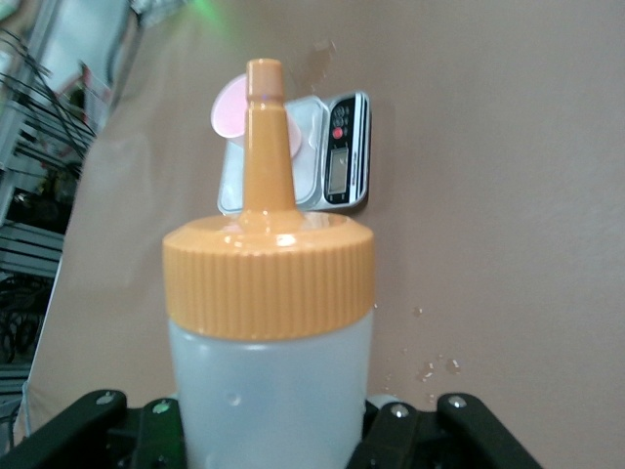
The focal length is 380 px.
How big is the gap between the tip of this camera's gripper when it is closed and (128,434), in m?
0.075

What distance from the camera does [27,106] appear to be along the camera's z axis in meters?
1.223

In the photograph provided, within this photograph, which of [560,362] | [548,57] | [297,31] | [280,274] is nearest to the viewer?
[280,274]

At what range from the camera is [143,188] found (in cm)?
64.6

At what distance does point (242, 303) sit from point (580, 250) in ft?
1.115

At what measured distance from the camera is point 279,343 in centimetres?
7.1

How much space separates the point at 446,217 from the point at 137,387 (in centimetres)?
46.2

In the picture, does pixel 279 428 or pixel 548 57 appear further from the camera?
pixel 548 57

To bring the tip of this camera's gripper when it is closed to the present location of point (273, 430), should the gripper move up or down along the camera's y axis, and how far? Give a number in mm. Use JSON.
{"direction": "up", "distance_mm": 21}

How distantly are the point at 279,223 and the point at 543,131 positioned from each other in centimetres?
36.8

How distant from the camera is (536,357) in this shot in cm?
30.7

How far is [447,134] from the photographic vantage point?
40.3cm

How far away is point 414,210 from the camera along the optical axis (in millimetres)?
396

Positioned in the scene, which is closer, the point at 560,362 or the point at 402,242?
the point at 560,362

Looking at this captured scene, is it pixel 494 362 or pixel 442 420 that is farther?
pixel 494 362

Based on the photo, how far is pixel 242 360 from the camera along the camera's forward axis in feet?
0.235

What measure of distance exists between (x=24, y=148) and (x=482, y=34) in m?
1.453

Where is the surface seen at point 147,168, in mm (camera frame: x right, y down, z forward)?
(-290, -118, 654)

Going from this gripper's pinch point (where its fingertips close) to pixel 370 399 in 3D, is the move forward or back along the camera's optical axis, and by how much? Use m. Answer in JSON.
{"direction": "back", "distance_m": 0.045}

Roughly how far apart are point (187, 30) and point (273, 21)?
226mm

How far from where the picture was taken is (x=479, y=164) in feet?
1.234

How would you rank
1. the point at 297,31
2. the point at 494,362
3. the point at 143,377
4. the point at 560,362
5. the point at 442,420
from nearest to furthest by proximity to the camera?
the point at 442,420 → the point at 560,362 → the point at 494,362 → the point at 143,377 → the point at 297,31

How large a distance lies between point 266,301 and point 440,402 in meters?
0.067

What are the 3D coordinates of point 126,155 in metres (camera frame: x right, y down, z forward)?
(-0.352, -0.150, 0.702)

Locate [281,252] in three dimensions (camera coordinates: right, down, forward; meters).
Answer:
(-0.006, 0.003, 0.069)

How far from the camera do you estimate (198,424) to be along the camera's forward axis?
83 mm

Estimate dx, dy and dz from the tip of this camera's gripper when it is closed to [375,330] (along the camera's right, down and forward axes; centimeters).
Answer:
(7.1, 3.5, 21.5)
